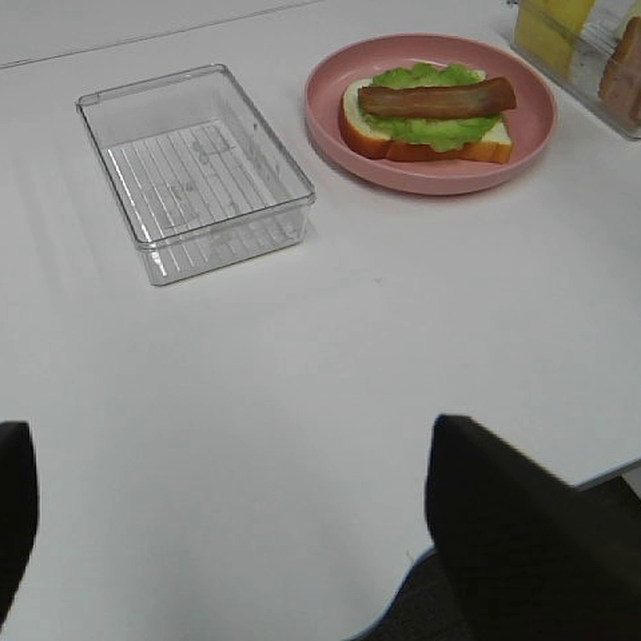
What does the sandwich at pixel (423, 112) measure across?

13.1 cm.

